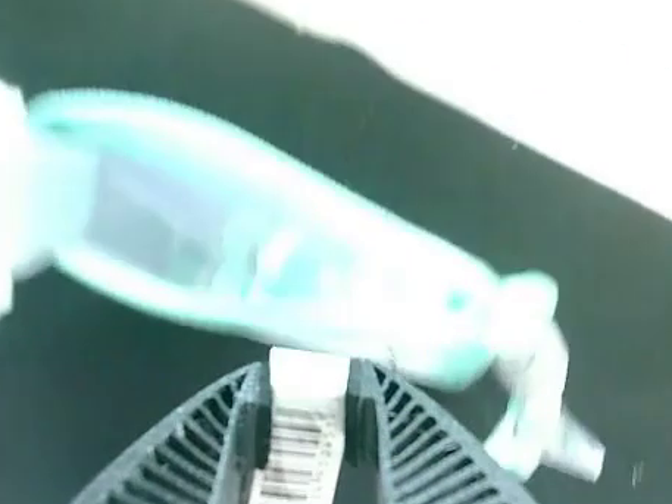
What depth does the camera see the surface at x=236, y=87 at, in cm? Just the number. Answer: 48.2
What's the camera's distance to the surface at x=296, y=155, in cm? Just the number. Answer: 44.9
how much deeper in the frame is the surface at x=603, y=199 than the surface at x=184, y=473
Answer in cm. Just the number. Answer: 33.8
